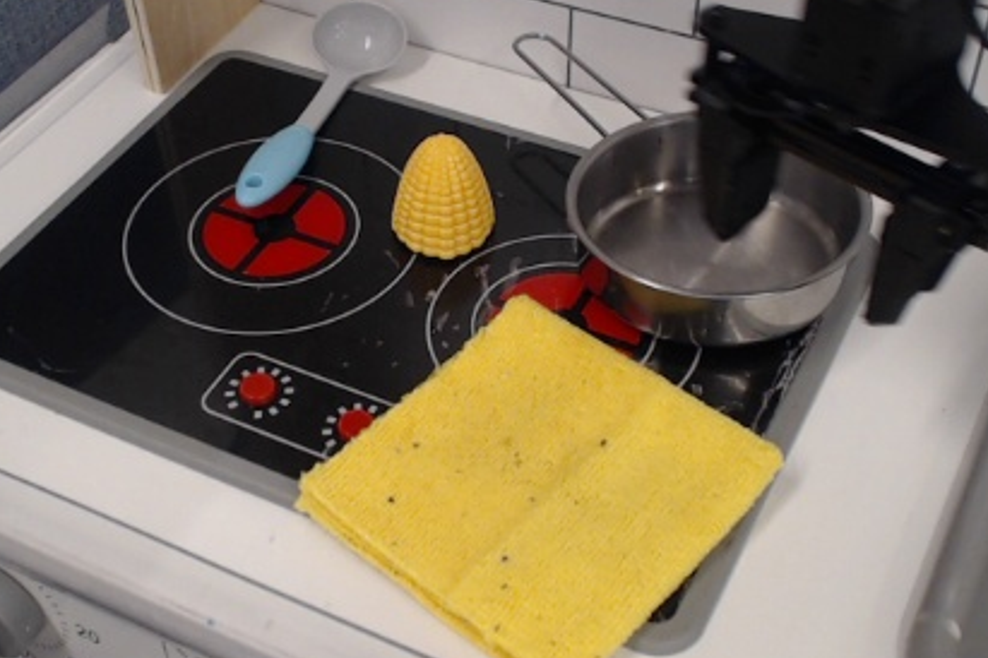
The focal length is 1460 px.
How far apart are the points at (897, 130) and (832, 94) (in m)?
0.020
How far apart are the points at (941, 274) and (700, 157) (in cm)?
7.8
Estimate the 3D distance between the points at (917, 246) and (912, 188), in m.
0.016
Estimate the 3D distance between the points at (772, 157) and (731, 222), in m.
0.023
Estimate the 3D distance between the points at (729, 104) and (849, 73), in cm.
4.5
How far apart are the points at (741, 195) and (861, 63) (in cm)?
7.7
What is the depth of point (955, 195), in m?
0.385
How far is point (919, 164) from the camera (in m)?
0.401
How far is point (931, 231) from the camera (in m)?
0.387
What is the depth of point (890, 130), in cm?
38.4
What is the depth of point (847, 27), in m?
0.375
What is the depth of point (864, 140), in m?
0.409
